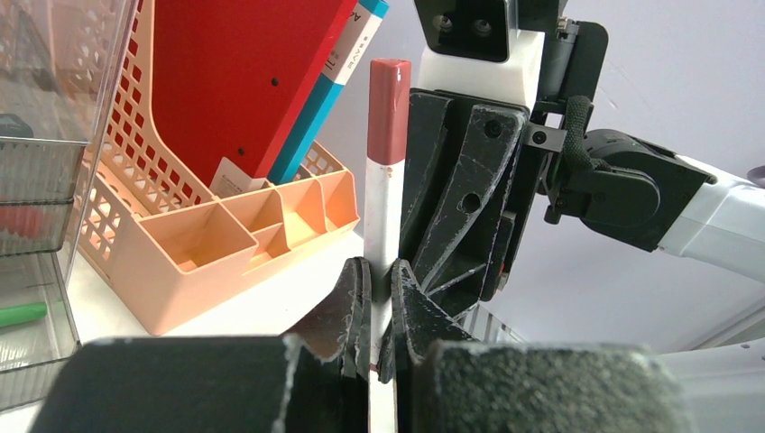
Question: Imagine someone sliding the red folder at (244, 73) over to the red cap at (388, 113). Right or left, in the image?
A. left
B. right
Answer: B

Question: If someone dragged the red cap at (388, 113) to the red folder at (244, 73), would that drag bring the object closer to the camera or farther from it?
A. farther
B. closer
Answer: A

